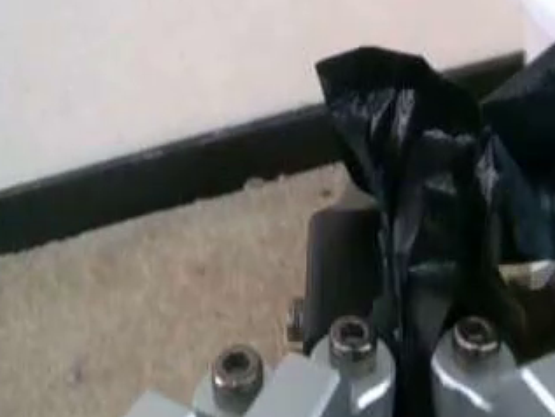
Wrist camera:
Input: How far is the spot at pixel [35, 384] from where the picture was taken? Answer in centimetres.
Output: I'd estimate 45.5 centimetres.
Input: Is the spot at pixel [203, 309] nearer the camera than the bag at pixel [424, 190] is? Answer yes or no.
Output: No.
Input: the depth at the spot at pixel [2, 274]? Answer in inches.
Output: Its depth is about 21.5 inches.
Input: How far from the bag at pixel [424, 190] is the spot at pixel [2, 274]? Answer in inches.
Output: Somewhere around 20.5 inches.
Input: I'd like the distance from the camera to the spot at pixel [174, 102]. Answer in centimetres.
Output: That's 51.2 centimetres.
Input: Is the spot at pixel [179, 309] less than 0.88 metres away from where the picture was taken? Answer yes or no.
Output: Yes.
